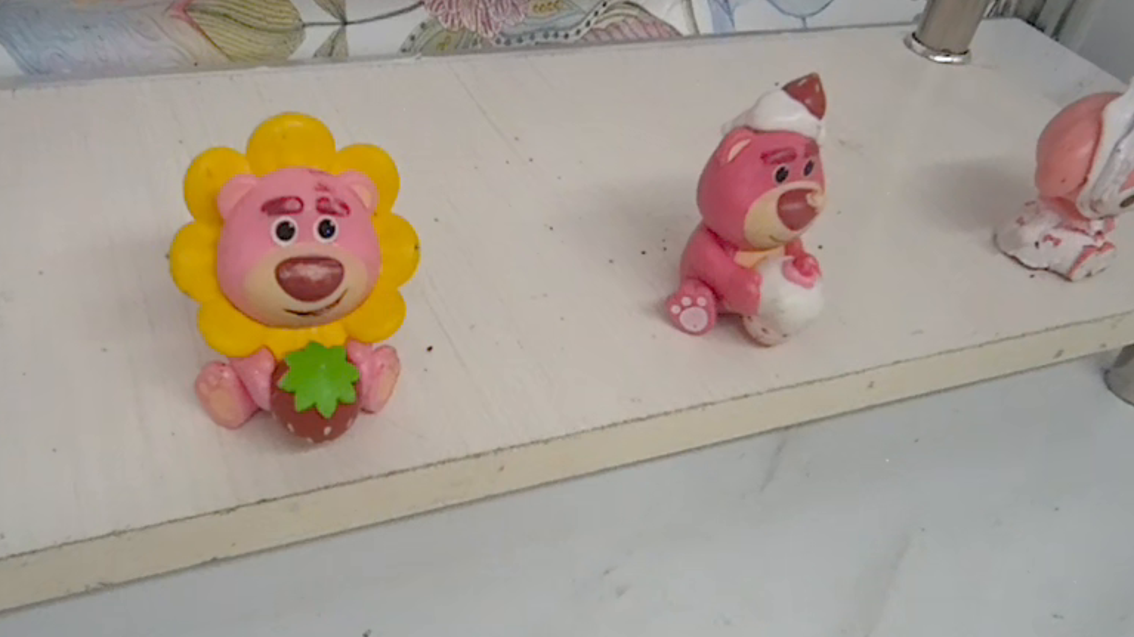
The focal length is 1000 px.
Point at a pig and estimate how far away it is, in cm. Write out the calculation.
Position in the image: (751, 278)
Opposite edges: (697, 196), (819, 212)
Apparent span = √((819 - 697)² + (212 - 196)²) = 123 px
Real span ≈ 3.3 cm
Distance from the camera = focal length · real span / apparent span = 1000 · 3.3 / 123 = 26.8 cm
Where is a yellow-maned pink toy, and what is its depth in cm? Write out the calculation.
Position in the image: (297, 253)
Opposite edges: (268, 412), (317, 120)
Apparent span = √((317 - 268)² + (412 - 120)²) = 296 px
Real span ≈ 6.4 cm
Distance from the camera = focal length · real span / apparent span = 1000 · 6.4 / 296 = 21.6 cm
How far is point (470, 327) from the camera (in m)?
0.285
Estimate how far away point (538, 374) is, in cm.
27.3
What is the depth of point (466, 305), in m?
0.292
